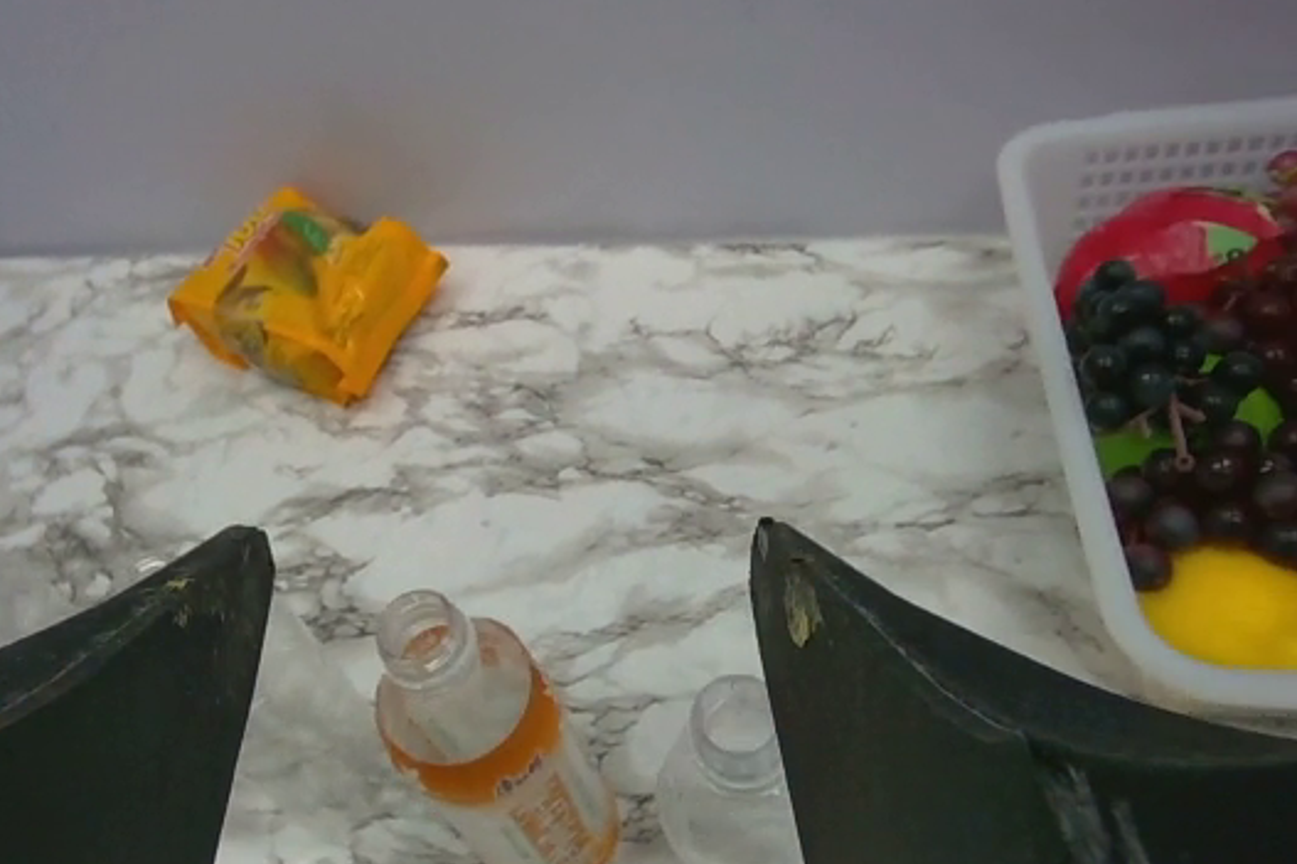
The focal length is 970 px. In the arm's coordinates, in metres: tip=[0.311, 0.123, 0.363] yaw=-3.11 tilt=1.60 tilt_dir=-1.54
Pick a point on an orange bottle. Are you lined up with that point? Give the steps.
Orange bottle: pixel (471, 720)
Where the gripper would land if it went straight down: below the image
Gap right in the image: about -0.051 m
Gap up in the image: about 0.050 m
Image right, in the arm's axes = (cos(yaw), sin(yaw)) = (cos(-3.11), sin(-3.11)) = (-1.000, -0.032)
Image up, in the arm's axes = (-sin(yaw), cos(yaw)) = (0.032, -1.000)
Move = gap right * image right + gap up * image up = -0.051 * (-1.000, -0.032) + 0.050 * (0.032, -1.000) = (0.053, -0.048) m
Target = tip + move = (0.311, 0.123) + (0.053, -0.048) = (0.364, 0.075) m
Length of the move = sqrt(0.053^2 + (-0.048)^2) = 0.072 m
Lined up (within 0.02 m)? 0.072 >= 0.02, so no
